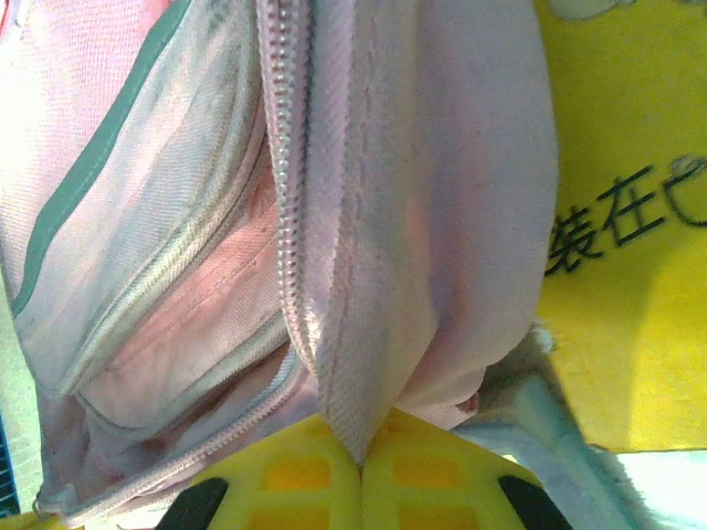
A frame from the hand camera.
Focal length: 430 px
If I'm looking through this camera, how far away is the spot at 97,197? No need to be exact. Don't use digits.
sixteen centimetres
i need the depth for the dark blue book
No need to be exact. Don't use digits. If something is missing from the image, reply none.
none
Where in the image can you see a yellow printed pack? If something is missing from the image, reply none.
630,221
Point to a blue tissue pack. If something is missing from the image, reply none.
none
